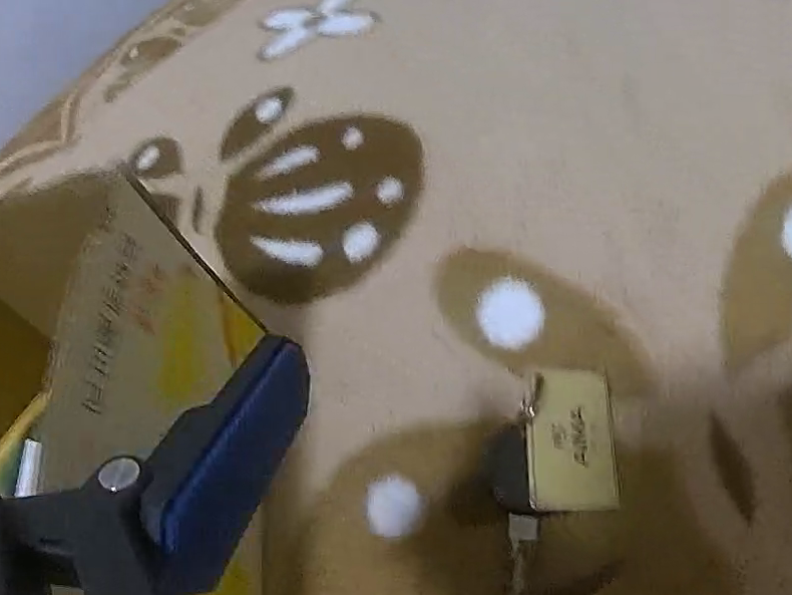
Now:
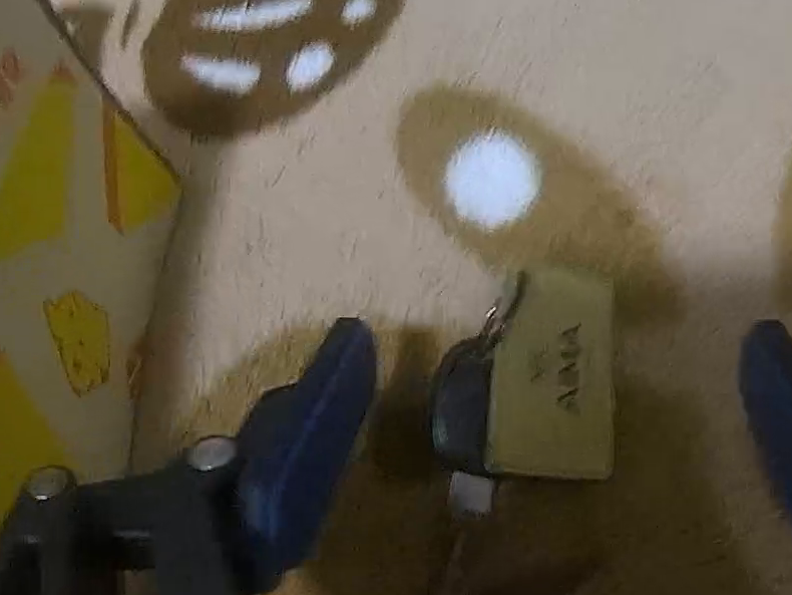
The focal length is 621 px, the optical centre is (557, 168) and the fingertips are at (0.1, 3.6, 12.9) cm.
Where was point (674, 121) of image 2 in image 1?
[639, 248]
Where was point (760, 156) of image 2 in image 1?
[706, 263]
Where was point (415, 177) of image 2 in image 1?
[454, 318]
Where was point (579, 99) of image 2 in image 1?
[567, 242]
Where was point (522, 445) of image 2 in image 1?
[554, 490]
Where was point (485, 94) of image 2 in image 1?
[497, 249]
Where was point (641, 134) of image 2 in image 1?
[615, 262]
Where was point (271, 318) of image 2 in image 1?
[365, 431]
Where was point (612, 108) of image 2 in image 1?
[591, 246]
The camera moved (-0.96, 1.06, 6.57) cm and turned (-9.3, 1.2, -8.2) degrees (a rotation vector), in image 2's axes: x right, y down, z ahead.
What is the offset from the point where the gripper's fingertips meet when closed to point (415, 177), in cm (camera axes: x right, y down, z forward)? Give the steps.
Match in image 1: (454, 318)
Lens distortion: too large to triangulate
Estimated depth ≈ 16.7 cm
Right of the camera = (x - centre x) * depth / focal length = (415 - 557) * 16.7 / 621 = -3.8 cm
Down from the camera = (y - centre y) * depth / focal length = (177 - 168) * 16.7 / 621 = 0.2 cm
Offset = (right, down, depth) - fingertips = (-3.8, 0.2, 16.7) - (0.1, 3.6, 12.9) = (-3.9, -3.4, 3.8) cm
Between the fingers? no
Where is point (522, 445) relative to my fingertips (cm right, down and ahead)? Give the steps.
Match in image 1: (554, 490)
Lens distortion: too large to triangulate
Estimated depth ≈ 12.2 cm
Right of the camera ≈ -0.7 cm
Down from the camera ≈ 5.9 cm
Offset = (right, down, depth) - fingertips = (-0.7, 5.9, 12.2) - (0.1, 3.6, 12.9) = (-0.8, 2.3, -0.7) cm
Between the fingers? no
